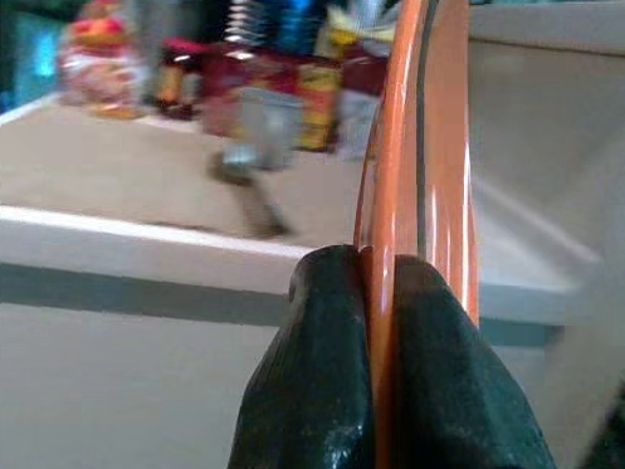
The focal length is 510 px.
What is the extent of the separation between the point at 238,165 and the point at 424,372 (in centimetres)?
51.3

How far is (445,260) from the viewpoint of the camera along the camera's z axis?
174 mm

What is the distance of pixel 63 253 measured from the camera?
13.52 inches

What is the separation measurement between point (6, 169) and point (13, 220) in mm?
131

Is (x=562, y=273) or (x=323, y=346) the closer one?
(x=323, y=346)

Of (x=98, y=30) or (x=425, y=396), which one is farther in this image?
(x=98, y=30)

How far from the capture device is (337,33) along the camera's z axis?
2.551 ft

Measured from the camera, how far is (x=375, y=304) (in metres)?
0.073

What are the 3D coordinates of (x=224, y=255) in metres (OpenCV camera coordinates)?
(-0.063, 0.016, 0.366)

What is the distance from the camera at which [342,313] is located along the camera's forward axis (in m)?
0.068

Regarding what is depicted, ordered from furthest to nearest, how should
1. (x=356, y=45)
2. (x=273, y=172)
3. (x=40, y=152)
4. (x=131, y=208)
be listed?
(x=356, y=45)
(x=273, y=172)
(x=40, y=152)
(x=131, y=208)

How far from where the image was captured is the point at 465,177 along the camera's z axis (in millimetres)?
179

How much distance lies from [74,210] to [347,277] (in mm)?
361

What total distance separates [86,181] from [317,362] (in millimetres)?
435

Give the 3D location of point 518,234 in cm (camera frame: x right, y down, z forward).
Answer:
(21.3, 0.0, 51.9)

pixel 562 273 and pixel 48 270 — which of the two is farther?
pixel 562 273

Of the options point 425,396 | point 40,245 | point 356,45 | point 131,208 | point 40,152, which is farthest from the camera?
point 356,45

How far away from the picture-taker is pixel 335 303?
0.070m

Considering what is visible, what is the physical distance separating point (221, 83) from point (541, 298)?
474mm

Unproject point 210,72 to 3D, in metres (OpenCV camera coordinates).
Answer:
(-0.135, -0.215, 0.675)

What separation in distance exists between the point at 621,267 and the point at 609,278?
0.014 m

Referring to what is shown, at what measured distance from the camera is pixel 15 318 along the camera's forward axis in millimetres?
374

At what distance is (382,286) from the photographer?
0.074 meters
